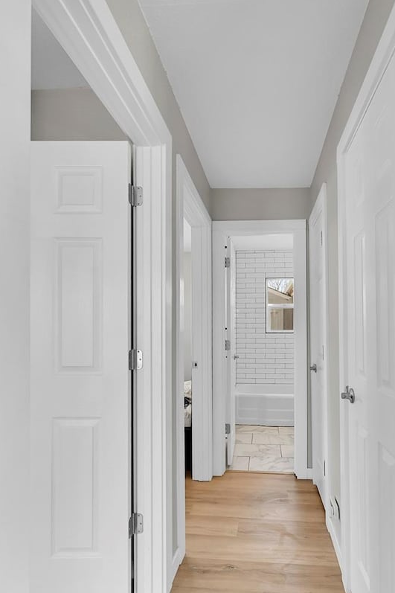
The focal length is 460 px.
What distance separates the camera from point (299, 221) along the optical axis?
3.92 meters

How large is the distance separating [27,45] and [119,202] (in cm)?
116

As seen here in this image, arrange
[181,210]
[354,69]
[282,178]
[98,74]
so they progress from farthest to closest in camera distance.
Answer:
[282,178]
[181,210]
[354,69]
[98,74]

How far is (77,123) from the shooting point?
7.37ft

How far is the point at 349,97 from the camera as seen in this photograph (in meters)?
2.04

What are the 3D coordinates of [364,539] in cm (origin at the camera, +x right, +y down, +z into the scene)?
(68, 99, 182)

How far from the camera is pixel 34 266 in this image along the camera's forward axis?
6.63 ft

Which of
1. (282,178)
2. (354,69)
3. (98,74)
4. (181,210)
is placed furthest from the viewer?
(282,178)

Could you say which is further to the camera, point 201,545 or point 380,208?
point 201,545

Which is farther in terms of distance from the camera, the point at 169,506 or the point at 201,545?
the point at 201,545

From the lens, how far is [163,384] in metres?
2.04

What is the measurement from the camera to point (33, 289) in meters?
2.03

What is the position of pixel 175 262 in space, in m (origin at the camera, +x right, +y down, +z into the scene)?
(-0.11, -0.18, 2.37)

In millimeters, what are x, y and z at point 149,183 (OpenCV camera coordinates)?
(-217, -510, 2079)

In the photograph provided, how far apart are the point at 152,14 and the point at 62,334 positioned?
133 cm

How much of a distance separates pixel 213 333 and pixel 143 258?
192 cm

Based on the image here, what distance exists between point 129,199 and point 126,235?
0.16 m

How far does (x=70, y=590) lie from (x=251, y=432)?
11.9 feet

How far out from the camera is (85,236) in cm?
202

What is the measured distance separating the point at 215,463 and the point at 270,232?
6.63 ft

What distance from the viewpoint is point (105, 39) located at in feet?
4.37

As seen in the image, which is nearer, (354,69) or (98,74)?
(98,74)

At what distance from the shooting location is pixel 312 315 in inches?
149
